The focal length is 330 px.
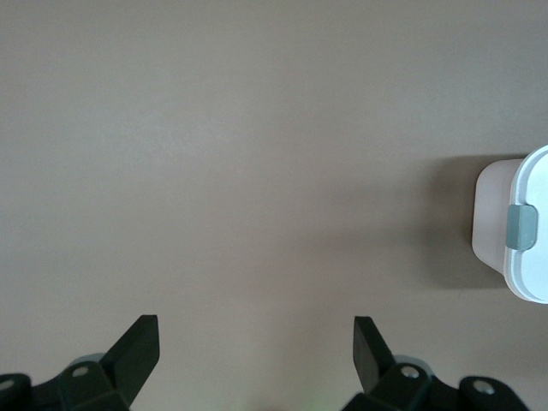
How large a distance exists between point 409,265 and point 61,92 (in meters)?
0.71

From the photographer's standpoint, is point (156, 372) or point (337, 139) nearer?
point (337, 139)

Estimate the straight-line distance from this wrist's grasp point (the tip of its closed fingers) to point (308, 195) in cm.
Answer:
46.4

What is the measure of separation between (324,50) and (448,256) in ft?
1.47

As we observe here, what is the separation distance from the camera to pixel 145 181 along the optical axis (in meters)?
0.61

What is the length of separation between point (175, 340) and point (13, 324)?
31.9 cm

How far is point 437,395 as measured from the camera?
100 millimetres

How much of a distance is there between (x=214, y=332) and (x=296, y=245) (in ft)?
0.79

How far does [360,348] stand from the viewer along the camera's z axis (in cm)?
14.0

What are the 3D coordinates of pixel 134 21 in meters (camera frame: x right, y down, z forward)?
(-0.245, -0.321, 0.564)

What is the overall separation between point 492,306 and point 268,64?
0.63m

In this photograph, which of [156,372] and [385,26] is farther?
[156,372]

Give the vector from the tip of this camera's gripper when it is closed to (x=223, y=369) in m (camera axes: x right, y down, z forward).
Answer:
(-0.098, 0.262, 0.503)

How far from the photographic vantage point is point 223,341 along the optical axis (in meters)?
0.66

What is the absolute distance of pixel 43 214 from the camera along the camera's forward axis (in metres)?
0.61

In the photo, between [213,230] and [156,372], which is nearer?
[213,230]

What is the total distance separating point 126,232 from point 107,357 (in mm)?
551

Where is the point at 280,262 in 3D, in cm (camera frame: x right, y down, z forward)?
(0.7, 10.2, 63.4)

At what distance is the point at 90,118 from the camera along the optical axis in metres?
0.59

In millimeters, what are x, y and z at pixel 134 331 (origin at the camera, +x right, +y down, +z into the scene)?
(-57, 49, 133)

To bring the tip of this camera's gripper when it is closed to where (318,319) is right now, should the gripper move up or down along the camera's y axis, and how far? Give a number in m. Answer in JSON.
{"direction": "down", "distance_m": 0.156}

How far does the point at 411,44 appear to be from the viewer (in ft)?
1.89

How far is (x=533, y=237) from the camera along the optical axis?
0.47 meters

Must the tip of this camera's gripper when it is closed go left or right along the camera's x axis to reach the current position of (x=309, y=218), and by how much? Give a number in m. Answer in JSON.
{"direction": "right", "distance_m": 0.072}

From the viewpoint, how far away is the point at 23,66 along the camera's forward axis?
0.57 meters
